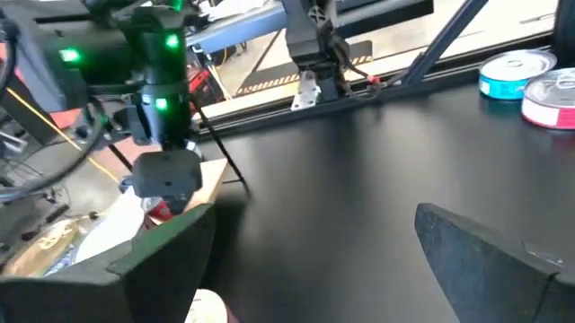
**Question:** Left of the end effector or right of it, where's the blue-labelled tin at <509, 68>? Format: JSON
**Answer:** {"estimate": "right"}

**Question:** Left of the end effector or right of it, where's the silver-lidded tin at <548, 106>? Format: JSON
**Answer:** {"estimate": "right"}

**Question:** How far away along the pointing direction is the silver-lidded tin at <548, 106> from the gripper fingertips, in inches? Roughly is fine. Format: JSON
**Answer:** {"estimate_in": 10}

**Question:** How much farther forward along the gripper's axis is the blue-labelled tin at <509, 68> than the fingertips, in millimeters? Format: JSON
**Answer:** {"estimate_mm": 333}

